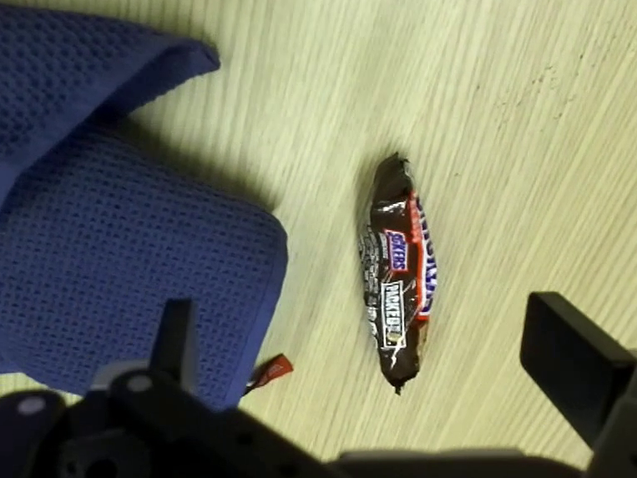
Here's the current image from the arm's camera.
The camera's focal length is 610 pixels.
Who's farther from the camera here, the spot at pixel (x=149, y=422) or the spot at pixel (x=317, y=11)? the spot at pixel (x=317, y=11)
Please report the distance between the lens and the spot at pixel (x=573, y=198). about 32 cm
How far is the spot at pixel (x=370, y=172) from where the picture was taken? about 30 cm
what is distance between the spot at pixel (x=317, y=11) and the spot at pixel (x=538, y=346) about 17 cm
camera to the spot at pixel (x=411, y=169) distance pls about 30 cm
